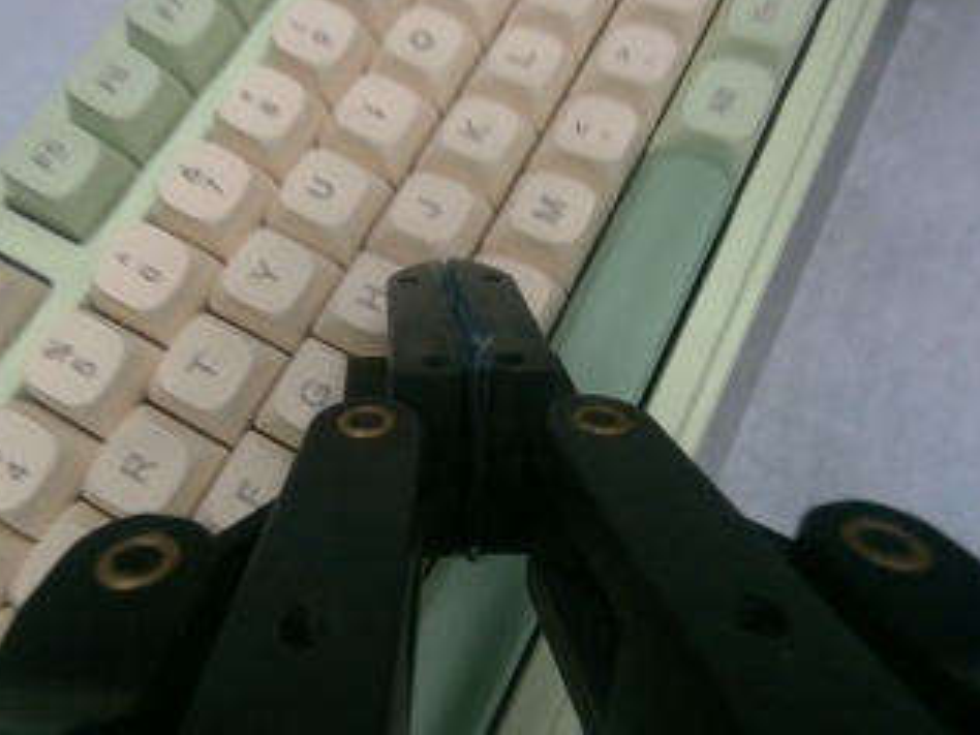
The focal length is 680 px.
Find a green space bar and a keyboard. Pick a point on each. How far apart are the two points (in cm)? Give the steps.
Green space bar: at (634, 289), depth ≈ 11.2 cm
Keyboard: at (283, 144), depth ≈ 12.4 cm
Offset across the image ≈ 6.7 cm
Depth offset = 12.4 - 11.2 = 1.2 cm
Total distance = sqrt(offset across the image^2 + depth offset^2) = sqrt(6.7^2 + 1.2^2) = 6.8 cm
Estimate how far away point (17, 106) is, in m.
0.177
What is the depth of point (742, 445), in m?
0.129
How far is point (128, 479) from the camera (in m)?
0.105
